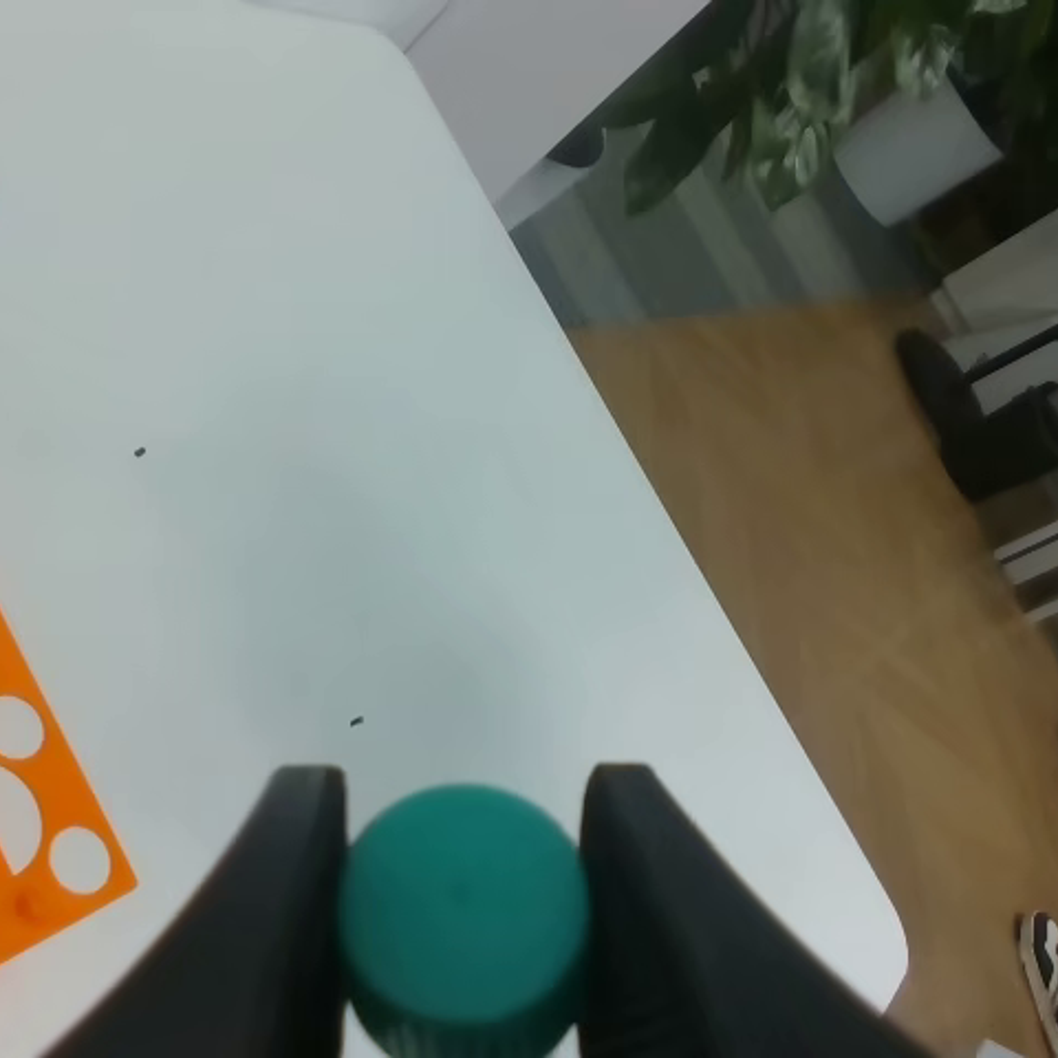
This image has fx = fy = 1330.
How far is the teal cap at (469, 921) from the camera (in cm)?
10.7
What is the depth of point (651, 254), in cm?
279.8
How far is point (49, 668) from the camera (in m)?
0.403
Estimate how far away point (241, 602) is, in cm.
47.2
